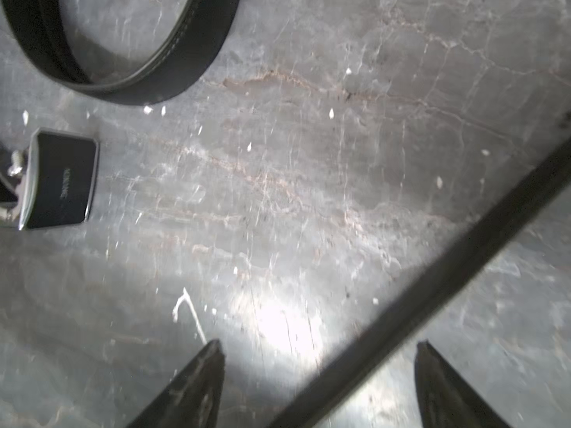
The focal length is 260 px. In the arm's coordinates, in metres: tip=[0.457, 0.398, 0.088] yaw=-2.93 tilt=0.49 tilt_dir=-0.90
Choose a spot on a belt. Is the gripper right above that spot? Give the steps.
Belt: pixel (176, 65)
Where the gripper would land: (350, 289)
Offset right in the image ~ -0.100 m
Offset up in the image ~ 0.124 m
Image right, in the arm's axes = (cos(yaw), sin(yaw)) = (cos(-2.93), sin(-2.93)) = (-0.978, -0.210)
Image up, in the arm's axes = (-sin(yaw), cos(yaw)) = (0.210, -0.978)
Move = offset right * image right + offset up * image up = -0.100 * (-0.978, -0.210) + 0.124 * (0.210, -0.978) = (0.124, -0.100) m
Goal = tip + move = (0.457, 0.398) + (0.124, -0.100) = (0.581, 0.298) m
Length of the move = sqrt(0.124**2 + (-0.100)**2) = 0.159 m
Lined up (within 0.02 m)? 0.159 >= 0.02, so no
